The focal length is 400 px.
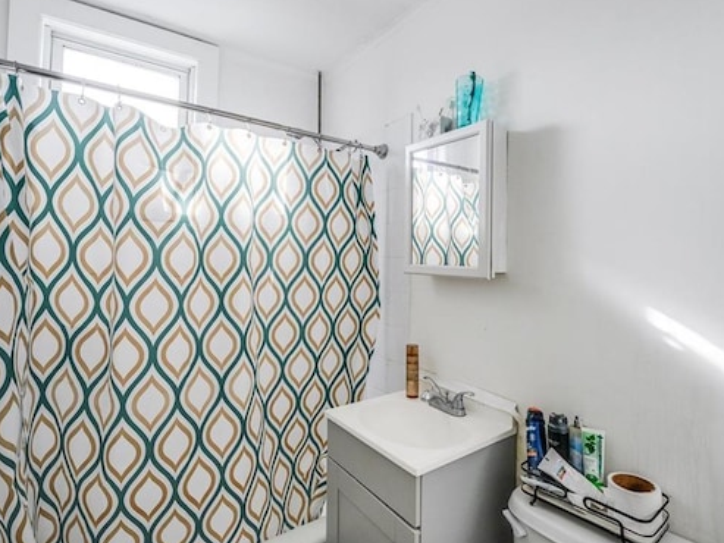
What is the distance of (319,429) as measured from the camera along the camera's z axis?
5.62 ft

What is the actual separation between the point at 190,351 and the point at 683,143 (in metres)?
1.53

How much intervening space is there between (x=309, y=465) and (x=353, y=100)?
69.4 inches

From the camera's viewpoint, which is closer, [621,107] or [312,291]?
[621,107]

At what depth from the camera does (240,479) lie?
1.51 m

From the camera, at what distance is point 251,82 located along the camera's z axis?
216 centimetres

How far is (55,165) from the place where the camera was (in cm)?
118

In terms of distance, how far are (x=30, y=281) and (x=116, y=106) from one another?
1.88 feet

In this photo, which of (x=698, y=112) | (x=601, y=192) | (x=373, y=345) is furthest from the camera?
(x=373, y=345)

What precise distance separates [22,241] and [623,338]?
164 cm

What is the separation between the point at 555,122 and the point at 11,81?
1.54 meters

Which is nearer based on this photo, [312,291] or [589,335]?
[589,335]

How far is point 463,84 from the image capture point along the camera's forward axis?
4.38ft

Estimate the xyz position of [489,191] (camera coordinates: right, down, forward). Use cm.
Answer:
(41, -26, 125)

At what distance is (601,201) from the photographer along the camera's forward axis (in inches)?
41.8

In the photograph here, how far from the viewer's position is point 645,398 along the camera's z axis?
3.21ft

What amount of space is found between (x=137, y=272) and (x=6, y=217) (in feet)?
1.13

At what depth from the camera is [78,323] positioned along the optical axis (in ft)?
4.04

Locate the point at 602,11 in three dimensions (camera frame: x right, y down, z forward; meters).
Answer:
(0.67, -0.72, 1.05)

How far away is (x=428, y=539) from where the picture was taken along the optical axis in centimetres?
107

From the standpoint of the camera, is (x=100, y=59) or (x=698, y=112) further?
(x=100, y=59)

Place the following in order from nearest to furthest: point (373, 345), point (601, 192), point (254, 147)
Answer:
point (601, 192) → point (254, 147) → point (373, 345)

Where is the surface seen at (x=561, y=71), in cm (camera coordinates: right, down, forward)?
(60, -60, 115)
